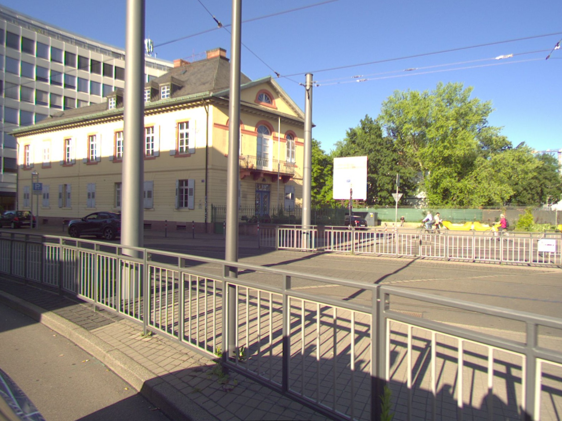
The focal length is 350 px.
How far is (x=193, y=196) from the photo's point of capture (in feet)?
79.4

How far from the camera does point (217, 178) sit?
78.4 ft

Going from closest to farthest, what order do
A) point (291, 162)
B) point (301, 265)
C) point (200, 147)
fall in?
point (301, 265)
point (200, 147)
point (291, 162)

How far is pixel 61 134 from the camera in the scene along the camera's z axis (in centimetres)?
3233

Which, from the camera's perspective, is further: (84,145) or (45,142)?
(45,142)

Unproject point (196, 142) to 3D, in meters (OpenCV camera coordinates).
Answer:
(-5.88, -4.61, 24.27)

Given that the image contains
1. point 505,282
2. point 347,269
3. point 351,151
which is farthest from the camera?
point 351,151

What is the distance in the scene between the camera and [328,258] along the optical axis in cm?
1141

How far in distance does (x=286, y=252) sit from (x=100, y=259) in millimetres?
6252

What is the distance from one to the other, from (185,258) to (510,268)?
9701mm

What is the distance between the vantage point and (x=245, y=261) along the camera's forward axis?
1087cm

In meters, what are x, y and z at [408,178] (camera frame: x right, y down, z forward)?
(19.59, -4.85, 53.67)

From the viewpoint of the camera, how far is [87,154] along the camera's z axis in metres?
30.3

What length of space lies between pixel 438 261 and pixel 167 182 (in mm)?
20033

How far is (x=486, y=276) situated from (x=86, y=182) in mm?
31054

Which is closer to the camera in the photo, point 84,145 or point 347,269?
point 347,269

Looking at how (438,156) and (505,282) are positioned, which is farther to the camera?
(438,156)

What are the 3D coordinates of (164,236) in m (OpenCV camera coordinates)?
(-7.78, 1.69, 23.39)

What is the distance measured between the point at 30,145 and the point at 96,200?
12.2 meters

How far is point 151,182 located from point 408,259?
20642 millimetres

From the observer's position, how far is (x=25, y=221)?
1138 inches

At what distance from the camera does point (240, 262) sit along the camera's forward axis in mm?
10687

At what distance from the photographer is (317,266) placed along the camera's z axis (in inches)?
385
